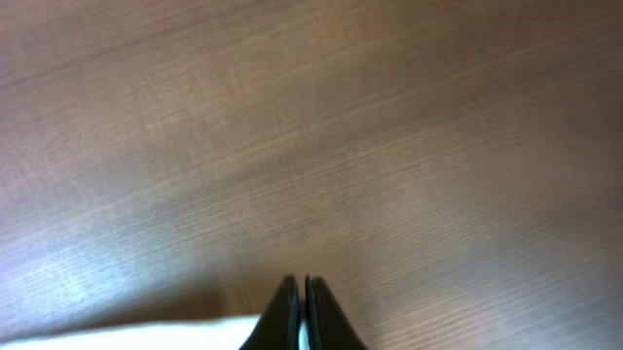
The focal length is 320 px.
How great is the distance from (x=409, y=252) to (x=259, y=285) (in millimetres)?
96

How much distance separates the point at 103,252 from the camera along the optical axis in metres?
0.208

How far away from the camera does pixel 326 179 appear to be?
206 millimetres

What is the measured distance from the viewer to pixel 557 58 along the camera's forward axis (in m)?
0.209

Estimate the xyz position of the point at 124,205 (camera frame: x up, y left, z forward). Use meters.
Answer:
(-0.021, 0.125, 0.212)

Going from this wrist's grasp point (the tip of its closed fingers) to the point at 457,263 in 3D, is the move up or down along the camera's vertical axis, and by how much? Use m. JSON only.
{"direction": "down", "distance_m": 0.020}

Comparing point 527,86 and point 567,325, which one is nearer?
point 567,325

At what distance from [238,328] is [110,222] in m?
0.111

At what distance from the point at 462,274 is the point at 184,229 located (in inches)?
7.00

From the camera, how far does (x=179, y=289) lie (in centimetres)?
20.1

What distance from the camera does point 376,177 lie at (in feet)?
0.670

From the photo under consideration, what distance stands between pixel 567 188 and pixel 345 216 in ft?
0.458

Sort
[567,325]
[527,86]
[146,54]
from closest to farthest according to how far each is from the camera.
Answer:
[567,325]
[527,86]
[146,54]

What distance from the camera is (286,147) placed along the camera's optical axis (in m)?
0.211

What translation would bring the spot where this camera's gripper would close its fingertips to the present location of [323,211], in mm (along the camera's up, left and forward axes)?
(11, -10, 108)

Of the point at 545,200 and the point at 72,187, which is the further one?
the point at 72,187

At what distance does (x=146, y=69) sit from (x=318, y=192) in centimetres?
15.4

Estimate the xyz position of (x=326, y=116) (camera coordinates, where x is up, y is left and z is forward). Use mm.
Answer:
(39, -12, 213)

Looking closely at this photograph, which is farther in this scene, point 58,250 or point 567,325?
point 58,250

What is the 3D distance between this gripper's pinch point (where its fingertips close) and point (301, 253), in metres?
0.106

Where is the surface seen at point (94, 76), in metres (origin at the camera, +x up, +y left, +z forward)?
(0.072, 0.156, 0.229)

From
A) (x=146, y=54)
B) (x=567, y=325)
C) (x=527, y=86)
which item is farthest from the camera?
(x=146, y=54)

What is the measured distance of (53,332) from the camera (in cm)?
20.2

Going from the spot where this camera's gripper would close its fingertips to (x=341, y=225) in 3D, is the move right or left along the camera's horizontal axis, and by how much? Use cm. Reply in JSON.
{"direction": "right", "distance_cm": 2.1}

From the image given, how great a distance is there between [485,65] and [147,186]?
9.55 inches

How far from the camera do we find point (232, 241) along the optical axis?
204mm

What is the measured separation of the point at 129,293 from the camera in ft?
0.664
